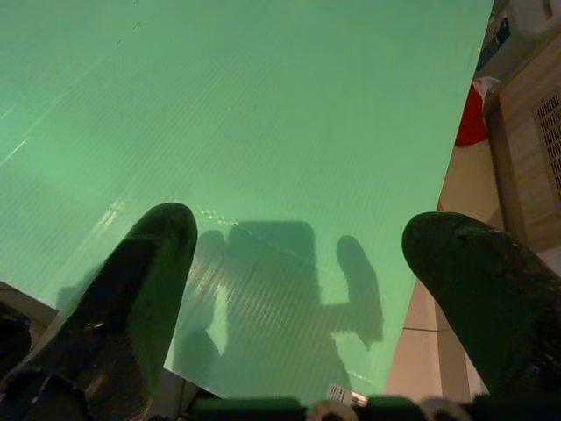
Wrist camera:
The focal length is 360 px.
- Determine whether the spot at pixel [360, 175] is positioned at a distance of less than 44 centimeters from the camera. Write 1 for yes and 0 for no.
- 1
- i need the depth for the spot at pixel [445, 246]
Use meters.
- 0.086 meters
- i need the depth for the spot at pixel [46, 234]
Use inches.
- 7.4 inches
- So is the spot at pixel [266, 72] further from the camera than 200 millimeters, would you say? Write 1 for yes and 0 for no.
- 1
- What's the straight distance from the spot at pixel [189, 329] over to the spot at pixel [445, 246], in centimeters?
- 14.1 centimeters
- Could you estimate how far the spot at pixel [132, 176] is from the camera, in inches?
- 8.4 inches
